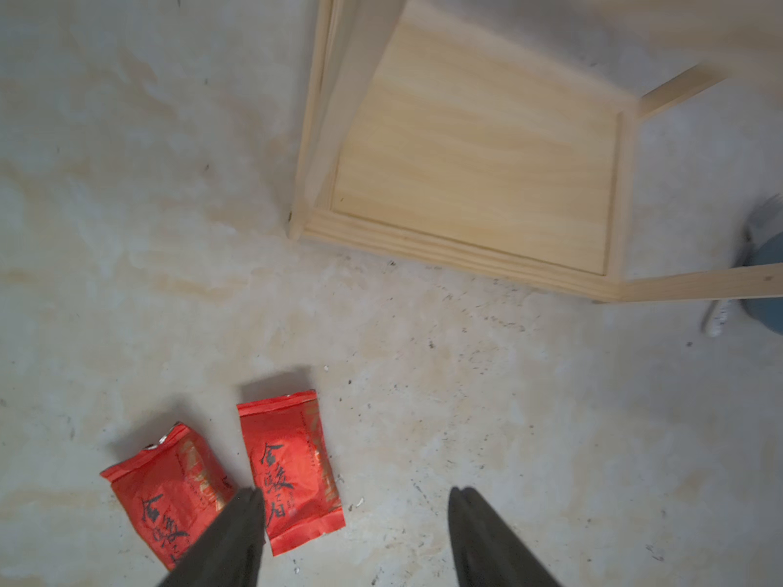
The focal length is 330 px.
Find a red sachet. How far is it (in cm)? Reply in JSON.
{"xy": [282, 429], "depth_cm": 22.6}
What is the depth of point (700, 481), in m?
0.359
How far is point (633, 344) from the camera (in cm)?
33.5
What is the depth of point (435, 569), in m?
0.275
